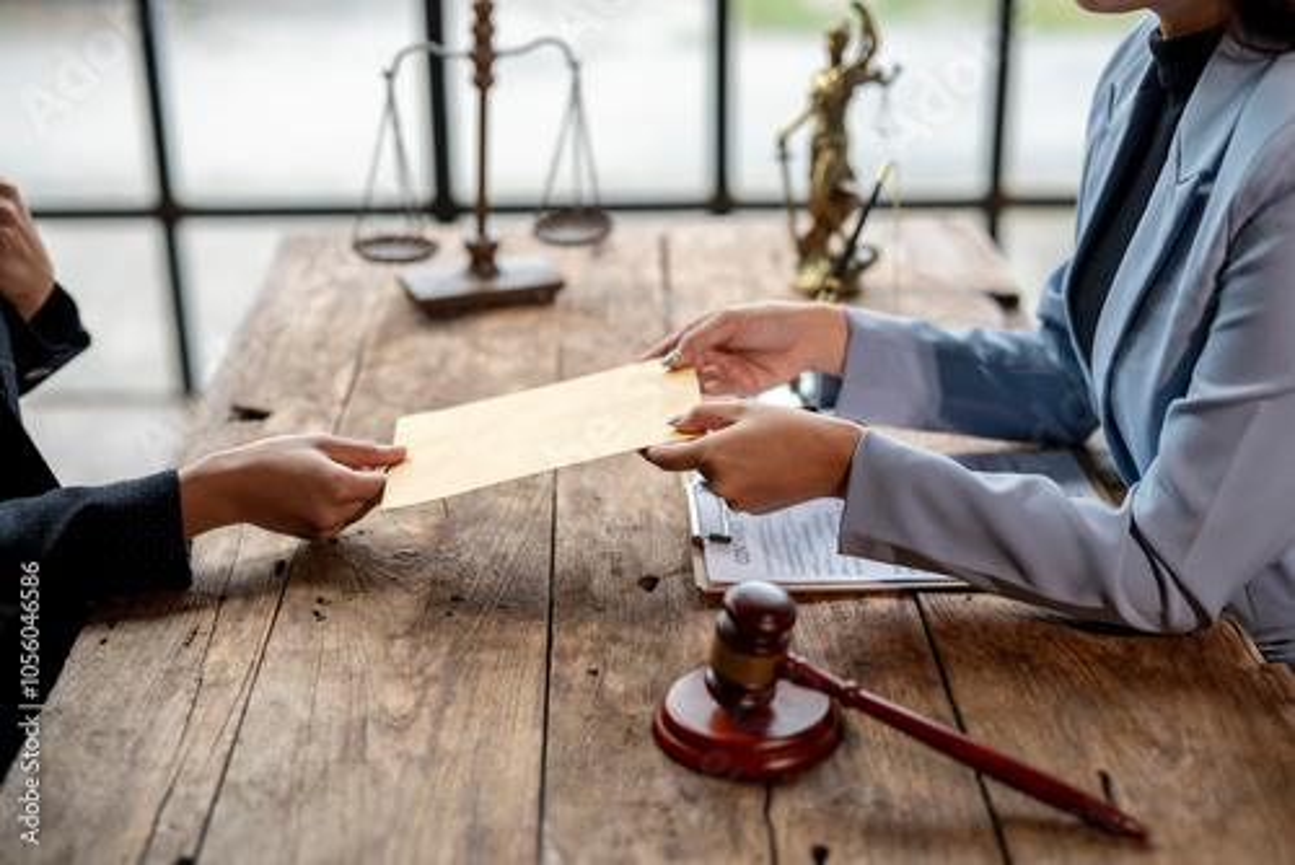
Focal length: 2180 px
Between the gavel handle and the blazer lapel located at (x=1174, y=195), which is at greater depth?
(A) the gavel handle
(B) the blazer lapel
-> (B) the blazer lapel
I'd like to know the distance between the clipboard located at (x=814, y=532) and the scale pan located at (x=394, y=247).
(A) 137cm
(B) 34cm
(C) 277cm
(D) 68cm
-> (D) 68cm
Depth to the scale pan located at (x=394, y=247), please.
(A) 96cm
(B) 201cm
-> (B) 201cm
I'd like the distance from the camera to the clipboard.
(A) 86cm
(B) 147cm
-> (B) 147cm
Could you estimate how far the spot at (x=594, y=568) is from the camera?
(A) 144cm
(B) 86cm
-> (A) 144cm
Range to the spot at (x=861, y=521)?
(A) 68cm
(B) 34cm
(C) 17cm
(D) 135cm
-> (D) 135cm
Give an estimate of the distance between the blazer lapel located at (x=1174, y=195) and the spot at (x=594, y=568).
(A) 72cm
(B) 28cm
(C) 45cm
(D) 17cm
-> (C) 45cm
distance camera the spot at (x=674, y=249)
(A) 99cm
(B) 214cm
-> (B) 214cm
